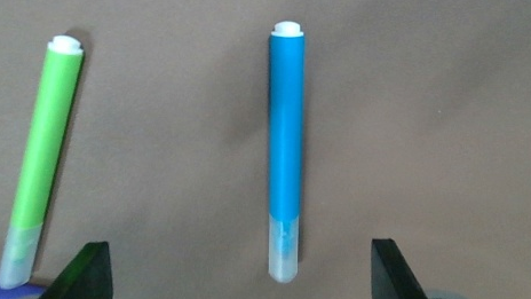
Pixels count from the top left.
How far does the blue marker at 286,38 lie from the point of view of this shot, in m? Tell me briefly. The z-distance from the camera to the blue marker at 286,38 is 0.20 metres.
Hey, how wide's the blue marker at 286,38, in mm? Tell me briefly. The breadth of the blue marker at 286,38 is about 15 millimetres.
